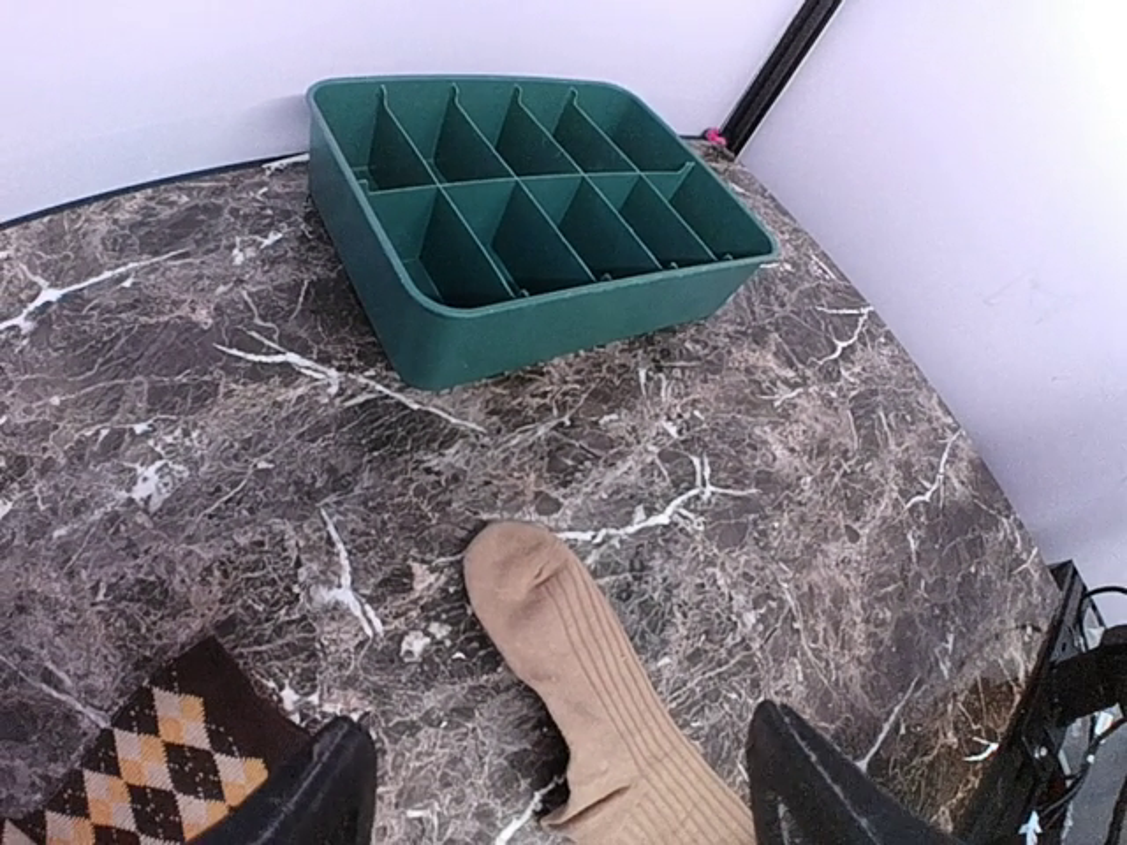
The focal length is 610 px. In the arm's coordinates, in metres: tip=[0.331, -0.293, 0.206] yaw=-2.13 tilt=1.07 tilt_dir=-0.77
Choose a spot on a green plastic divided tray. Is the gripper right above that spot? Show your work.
Green plastic divided tray: pixel (518, 224)
Where the gripper would land: (408, 772)
Gap right in the image ≈ 0.030 m
Gap up in the image ≈ 0.333 m
Image right, in the arm's axes = (cos(yaw), sin(yaw)) = (cos(-2.13), sin(-2.13)) = (-0.531, -0.848)
Image up, in the arm's axes = (-sin(yaw), cos(yaw)) = (0.848, -0.531)
Move = gap right × image right + gap up × image up = 0.030 × (-0.531, -0.848) + 0.333 × (0.848, -0.531) = (0.266, -0.202) m
New position = tip + move = (0.331, -0.293) + (0.266, -0.202) = (0.597, -0.495) m
Length of the move = √(0.266² + (-0.202)²) = 0.334 m
Lined up (within 0.02 m)? 0.334 ≥ 0.02, so no
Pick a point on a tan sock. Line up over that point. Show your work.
Tan sock: pixel (643, 787)
Where the gripper would land: (408, 772)
Gap right in the image ≈ 0.115 m
Gap up in the image ≈ -0.007 m
Image right, in the arm's axes = (cos(yaw), sin(yaw)) = (cos(-2.13), sin(-2.13)) = (-0.531, -0.848)
Image up, in the arm's axes = (-sin(yaw), cos(yaw)) = (0.848, -0.531)
Move = gap right × image right + gap up × image up = 0.115 × (-0.531, -0.848) + (-0.007) × (0.848, -0.531) = (-0.067, -0.094) m
New position = tip + move = (0.331, -0.293) + (-0.067, -0.094) = (0.264, -0.387) m
Length of the move = √((-0.067)² + (-0.094)²) = 0.115 m
Lined up to begin with (within 0.02 m)? 0.115 ≥ 0.02, so no
